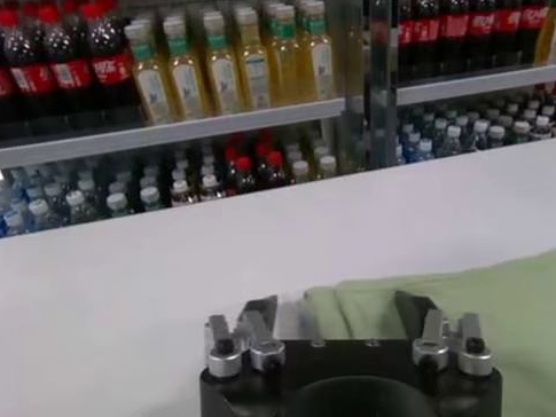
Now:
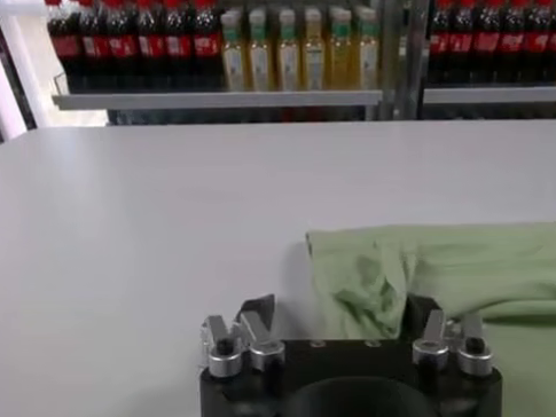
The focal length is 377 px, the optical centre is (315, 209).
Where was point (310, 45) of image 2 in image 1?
[248, 53]
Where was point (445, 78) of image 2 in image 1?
[413, 73]
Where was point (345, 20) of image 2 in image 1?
[288, 17]
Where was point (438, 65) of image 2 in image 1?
[404, 60]
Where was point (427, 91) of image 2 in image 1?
[399, 91]
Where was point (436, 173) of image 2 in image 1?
[533, 281]
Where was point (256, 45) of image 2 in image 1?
[178, 61]
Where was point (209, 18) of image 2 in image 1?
[108, 34]
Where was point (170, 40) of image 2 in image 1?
[58, 69]
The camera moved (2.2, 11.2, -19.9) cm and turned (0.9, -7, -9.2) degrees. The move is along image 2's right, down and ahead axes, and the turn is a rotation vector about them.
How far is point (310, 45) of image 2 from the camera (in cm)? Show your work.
In image 1: (248, 53)
Lens distortion: small
With the camera's turn undone = (248, 53) rotated by (-0.9, 7, 9.2) degrees = (320, 57)
Shift in y = 57 - 45 = 12 px
Pixels from centre = 57 - 209 = -152 px
Depth = (focal length * move down - pixels from centre * move ahead) / shift = (377 * 11.2 - (-152) * (-19.9)) / 12 = (4222.4 - 3024.8) / 12 = 1197.6 / 12 = 99.8 cm
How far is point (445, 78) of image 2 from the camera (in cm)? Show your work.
In image 1: (413, 73)
Lens distortion: small
With the camera's turn undone = (413, 73) rotated by (-0.9, 7, 9.2) degrees = (484, 96)
Shift in x = 484 - 445 = 39 px
Pixels from centre = 484 - 315 = 169 px
Depth = (focal length * move right - pixels from centre * move ahead) / shift = (377 * 2.2 - 169 * (-19.9)) / 39 = (829.4 - (-3363.1)) / 39 = 4192.5 / 39 = 107.5 cm
